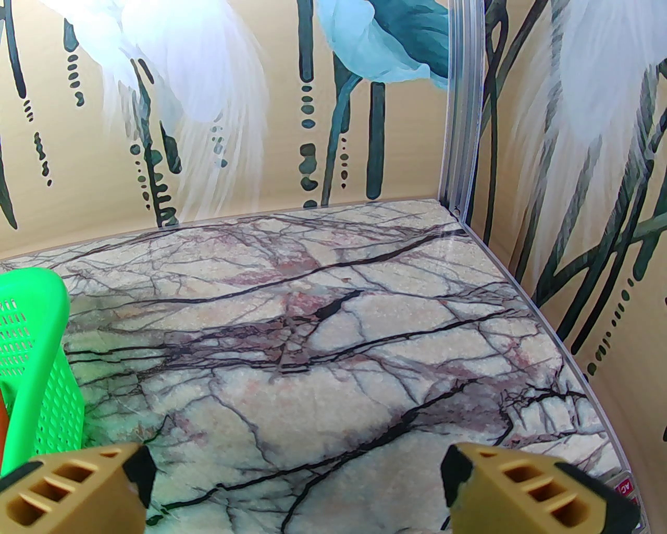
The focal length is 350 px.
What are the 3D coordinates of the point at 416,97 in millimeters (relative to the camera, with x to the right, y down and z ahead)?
(148, -221, 391)

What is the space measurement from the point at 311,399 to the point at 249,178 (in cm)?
30.0

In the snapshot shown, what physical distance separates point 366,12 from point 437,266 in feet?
1.001

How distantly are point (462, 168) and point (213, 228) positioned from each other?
339 millimetres

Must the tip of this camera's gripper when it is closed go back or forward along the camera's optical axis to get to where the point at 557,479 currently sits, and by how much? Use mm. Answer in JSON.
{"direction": "back", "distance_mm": 39}

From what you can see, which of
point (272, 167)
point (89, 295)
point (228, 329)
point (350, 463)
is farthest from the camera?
point (272, 167)

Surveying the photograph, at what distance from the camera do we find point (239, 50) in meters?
0.334

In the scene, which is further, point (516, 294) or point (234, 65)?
point (234, 65)

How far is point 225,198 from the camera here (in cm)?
44.3

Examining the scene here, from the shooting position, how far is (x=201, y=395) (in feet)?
0.735

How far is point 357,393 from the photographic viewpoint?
220mm

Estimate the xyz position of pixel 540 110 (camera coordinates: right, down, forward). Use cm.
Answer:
(25.2, -16.8, 26.8)

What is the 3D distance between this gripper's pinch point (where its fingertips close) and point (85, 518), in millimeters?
65

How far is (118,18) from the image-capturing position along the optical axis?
0.277 meters

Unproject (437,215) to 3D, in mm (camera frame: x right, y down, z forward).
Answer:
(168, -68, 404)

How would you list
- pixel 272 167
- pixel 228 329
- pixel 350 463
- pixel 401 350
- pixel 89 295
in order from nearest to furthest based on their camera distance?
pixel 350 463 < pixel 401 350 < pixel 228 329 < pixel 89 295 < pixel 272 167

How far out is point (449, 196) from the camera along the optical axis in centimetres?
46.0

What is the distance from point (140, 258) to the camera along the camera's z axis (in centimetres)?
36.3

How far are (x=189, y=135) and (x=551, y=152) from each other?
1.348ft

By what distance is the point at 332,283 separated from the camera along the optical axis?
1.025ft

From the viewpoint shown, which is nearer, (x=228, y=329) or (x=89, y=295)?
(x=228, y=329)

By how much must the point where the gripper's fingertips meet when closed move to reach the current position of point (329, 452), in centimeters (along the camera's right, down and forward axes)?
(1.4, 5.9, 9.7)

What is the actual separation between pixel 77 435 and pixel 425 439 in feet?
0.743

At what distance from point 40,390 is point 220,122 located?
13.91 inches

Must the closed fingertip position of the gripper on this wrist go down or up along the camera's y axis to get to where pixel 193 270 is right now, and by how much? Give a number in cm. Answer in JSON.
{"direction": "up", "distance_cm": 4.9}

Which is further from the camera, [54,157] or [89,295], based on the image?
[54,157]

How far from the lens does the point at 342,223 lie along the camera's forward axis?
0.395 metres
